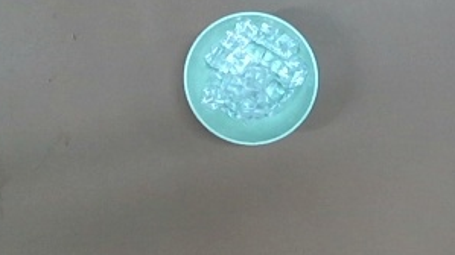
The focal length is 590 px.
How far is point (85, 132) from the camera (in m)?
0.650
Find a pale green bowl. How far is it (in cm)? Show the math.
Location: (260, 131)
Opposite edges: (184, 78), (317, 78)
Apparent size = 317 - 184 = 133 px
True size ≈ 13.4 cm
Distance from the camera = focal length * true size / apparent size = 590 * 13.4 / 133 = 59.4 cm
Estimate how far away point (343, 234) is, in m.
0.663
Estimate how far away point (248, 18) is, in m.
0.595
